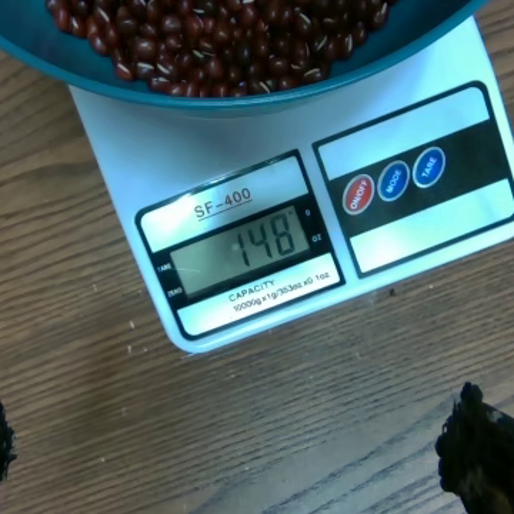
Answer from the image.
How much is the width of the display at pixel (249, 250)? I need it in cm. Answer in JSON.

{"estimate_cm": 1.8}

Tell me the distance from the camera to the display at pixel (249, 250). I need it in cm. Answer in JSON.

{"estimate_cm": 18.2}

Need the display at pixel (249, 250)'s length. I need it in cm. Answer in JSON.

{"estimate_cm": 5.1}

